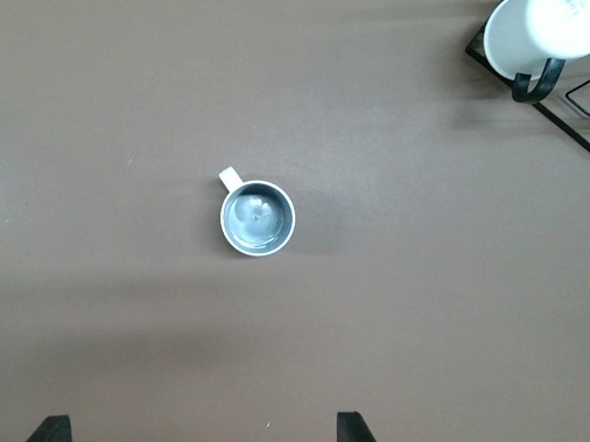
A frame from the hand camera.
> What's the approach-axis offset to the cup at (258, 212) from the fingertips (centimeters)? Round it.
42 cm
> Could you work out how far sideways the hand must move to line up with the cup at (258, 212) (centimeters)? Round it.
Right: 4 cm
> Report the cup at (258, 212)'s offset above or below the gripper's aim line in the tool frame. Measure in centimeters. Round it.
Up: 7 cm
